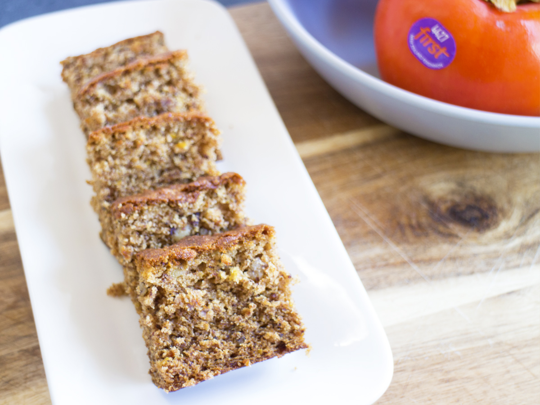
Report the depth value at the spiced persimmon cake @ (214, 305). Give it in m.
0.283 metres
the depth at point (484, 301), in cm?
32.0 centimetres
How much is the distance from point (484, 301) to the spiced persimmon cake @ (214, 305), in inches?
4.9 inches
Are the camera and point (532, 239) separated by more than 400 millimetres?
No
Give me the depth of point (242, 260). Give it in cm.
28.9 centimetres
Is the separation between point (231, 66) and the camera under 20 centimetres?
No
